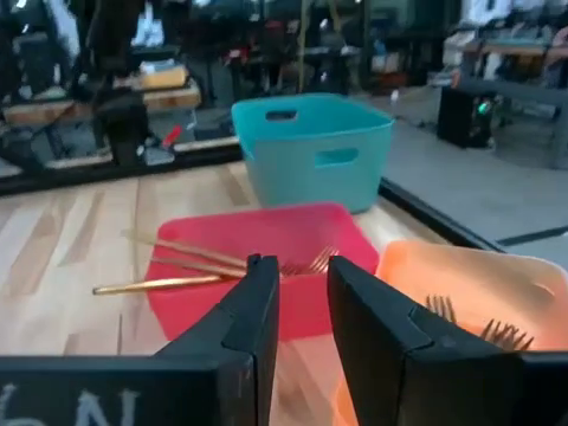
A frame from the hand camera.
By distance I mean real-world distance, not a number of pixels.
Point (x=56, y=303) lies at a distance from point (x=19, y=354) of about 7.8 cm.
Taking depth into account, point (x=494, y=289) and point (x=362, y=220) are 21.1 cm apart.
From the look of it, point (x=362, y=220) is 50.3 cm from the camera.
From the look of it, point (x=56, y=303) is 41.1 cm from the camera.
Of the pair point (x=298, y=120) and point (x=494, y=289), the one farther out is point (x=298, y=120).
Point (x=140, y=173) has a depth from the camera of 75.3 cm.
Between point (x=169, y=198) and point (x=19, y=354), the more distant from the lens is point (x=169, y=198).
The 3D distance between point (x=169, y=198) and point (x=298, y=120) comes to 27.0 cm.
